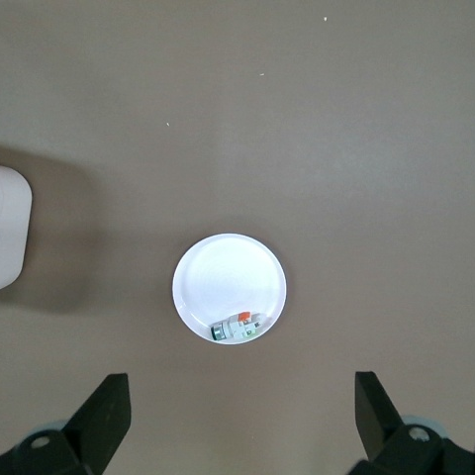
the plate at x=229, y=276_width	18 centimetres.
